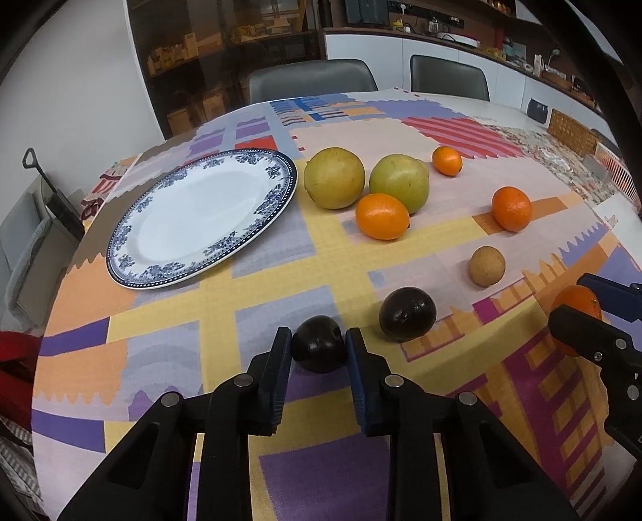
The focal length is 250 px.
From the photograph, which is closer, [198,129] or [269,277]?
[269,277]

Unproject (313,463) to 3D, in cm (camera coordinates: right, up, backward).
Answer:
(-0.2, -8.9, -9.0)

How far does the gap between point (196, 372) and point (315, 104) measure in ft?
1.791

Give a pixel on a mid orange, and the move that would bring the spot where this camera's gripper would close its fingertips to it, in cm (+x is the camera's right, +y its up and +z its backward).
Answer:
(381, 216), offset (4.1, 7.1, -2.3)

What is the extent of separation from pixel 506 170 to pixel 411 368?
0.976ft

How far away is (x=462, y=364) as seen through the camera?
0.110 metres

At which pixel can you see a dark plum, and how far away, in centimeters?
(318,348), 10.5 centimeters

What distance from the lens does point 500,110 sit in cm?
50.5

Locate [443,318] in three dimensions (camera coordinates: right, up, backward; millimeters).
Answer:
(73, -26, -129)

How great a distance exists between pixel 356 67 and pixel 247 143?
1.621ft

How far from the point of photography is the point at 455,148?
10.62 inches

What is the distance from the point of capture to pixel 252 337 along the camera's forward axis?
0.135 m

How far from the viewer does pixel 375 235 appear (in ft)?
0.531

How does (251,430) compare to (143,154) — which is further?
(143,154)

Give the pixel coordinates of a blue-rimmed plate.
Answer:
(277,172)

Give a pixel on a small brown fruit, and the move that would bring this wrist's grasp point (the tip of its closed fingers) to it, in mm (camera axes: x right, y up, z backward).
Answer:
(486,266), offset (104, 39, 4)

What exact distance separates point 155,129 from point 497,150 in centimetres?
165.0

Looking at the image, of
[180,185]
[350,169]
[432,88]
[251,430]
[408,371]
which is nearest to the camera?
[251,430]

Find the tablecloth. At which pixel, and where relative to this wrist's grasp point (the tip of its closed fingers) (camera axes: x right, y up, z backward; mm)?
[224,304], offset (-60, 14, -19)

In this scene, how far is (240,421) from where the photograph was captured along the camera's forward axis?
60 mm

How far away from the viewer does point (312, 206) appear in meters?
0.202

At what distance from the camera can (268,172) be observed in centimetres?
23.6
